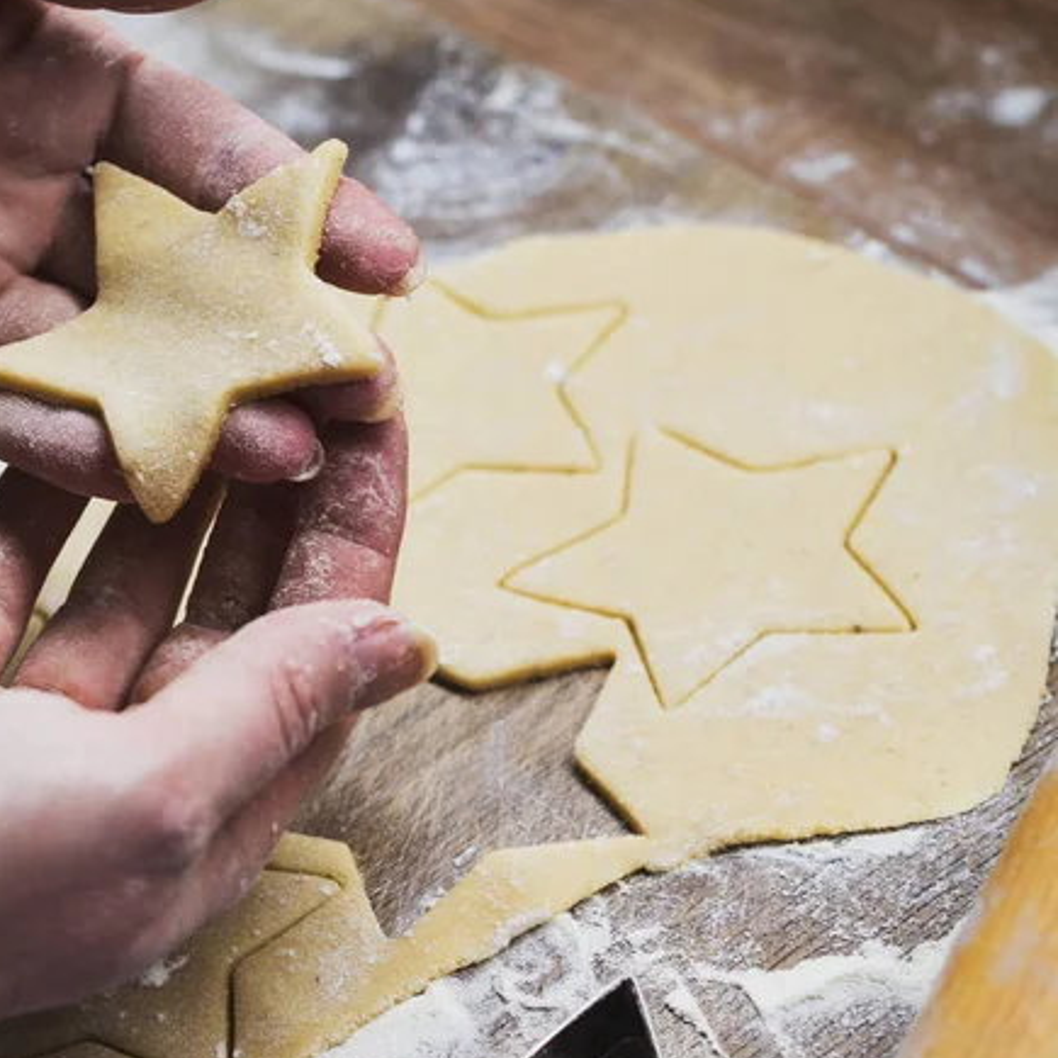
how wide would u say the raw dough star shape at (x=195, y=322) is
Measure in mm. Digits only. 61
